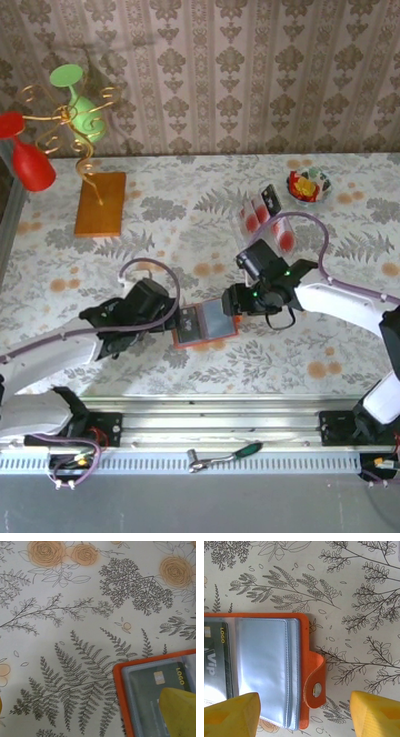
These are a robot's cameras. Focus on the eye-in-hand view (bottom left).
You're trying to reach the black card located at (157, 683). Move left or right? right
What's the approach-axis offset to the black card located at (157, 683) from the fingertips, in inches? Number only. 1.7
